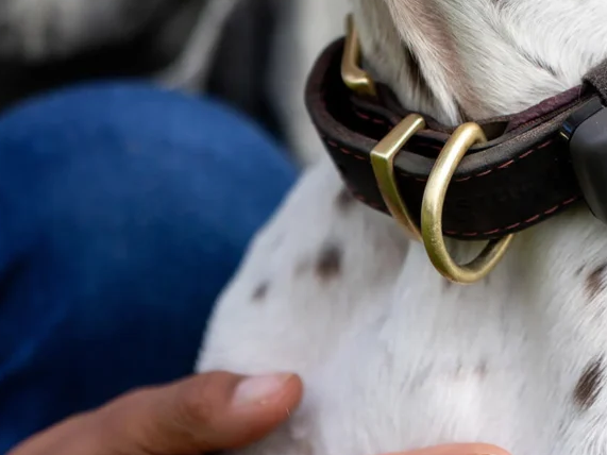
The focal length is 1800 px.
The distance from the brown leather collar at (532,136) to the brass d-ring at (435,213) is 29mm.
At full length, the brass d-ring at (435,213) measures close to 36mm.
